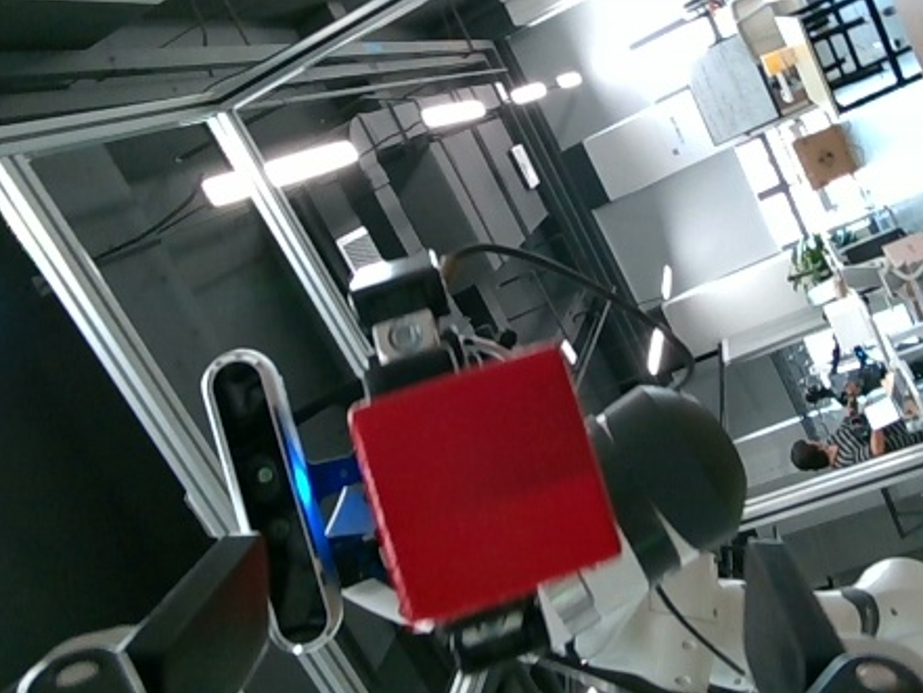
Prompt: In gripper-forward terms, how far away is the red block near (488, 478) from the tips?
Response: 2.9 inches

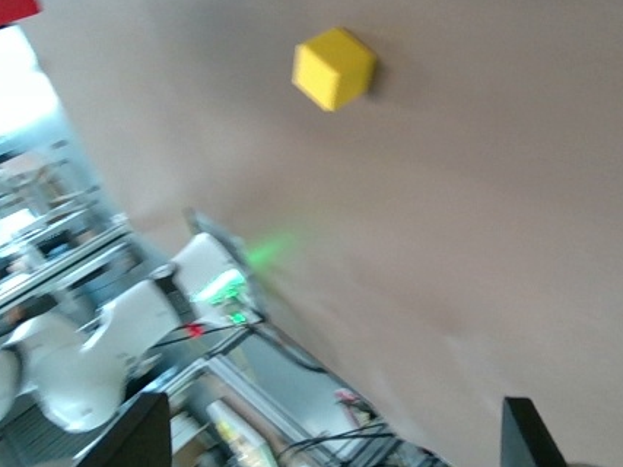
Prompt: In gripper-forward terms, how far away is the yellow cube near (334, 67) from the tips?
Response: 13.9 inches

